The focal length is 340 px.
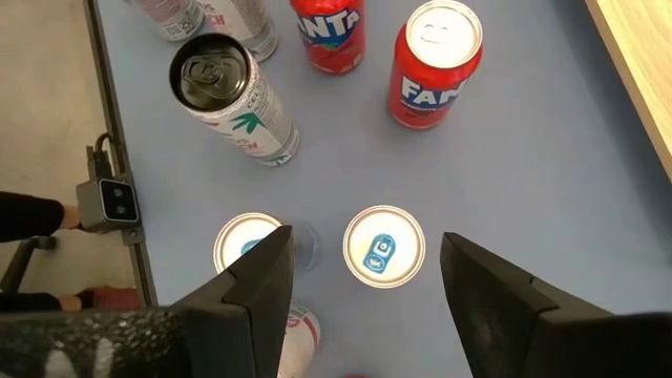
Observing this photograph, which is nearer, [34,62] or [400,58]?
[400,58]

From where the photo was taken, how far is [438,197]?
348 millimetres

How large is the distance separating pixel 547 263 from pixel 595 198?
8.1cm

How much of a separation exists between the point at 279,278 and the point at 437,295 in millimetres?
288

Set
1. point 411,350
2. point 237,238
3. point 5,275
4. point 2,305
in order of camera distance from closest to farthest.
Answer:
point 237,238
point 411,350
point 2,305
point 5,275

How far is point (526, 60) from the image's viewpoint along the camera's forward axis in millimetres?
363

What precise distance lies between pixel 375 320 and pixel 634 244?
26.3 cm

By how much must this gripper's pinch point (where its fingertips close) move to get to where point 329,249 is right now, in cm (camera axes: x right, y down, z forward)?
(-2.0, 4.1, 24.0)

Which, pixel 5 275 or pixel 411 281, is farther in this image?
pixel 5 275

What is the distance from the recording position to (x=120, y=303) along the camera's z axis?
3.745 ft

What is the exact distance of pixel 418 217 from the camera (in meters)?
0.347

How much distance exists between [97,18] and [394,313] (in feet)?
1.611

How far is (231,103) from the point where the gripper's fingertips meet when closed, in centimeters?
15.1

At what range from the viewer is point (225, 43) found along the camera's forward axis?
8.58 inches

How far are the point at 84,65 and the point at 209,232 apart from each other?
4.735 ft

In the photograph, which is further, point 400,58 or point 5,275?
point 5,275

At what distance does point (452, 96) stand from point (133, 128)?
0.345 metres

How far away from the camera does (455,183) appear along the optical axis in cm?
34.9

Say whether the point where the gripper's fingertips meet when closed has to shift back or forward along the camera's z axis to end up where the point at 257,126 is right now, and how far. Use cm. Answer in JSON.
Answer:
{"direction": "forward", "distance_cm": 14.6}

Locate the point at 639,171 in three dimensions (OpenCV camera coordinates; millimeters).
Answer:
(301, -19, 336)

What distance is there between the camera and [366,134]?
36.4 cm

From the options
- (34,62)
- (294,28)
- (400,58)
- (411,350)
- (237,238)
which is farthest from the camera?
(34,62)

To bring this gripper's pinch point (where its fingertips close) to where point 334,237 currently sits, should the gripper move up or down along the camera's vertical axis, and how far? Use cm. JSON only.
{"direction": "down", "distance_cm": 3.0}

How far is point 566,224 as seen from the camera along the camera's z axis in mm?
335

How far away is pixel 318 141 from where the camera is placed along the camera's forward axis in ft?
1.202

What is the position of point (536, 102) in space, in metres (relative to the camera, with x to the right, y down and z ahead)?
(0.208, -0.093, 0.355)

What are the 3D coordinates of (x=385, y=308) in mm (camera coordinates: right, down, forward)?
(47, 116, 336)
